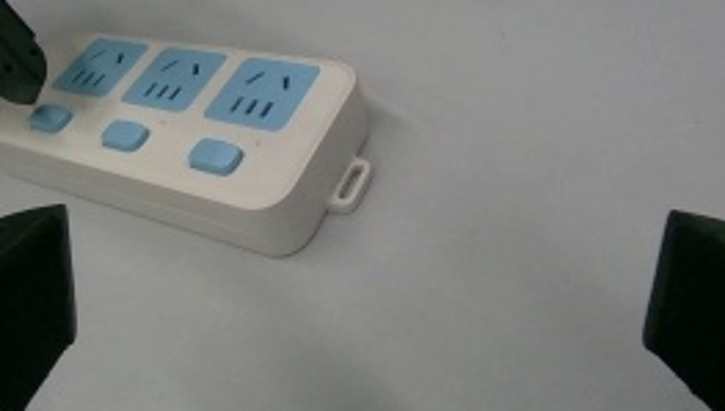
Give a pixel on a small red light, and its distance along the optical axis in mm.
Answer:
I don't see a small red light.
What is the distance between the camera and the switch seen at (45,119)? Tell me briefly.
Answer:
Estimated at 227 mm.
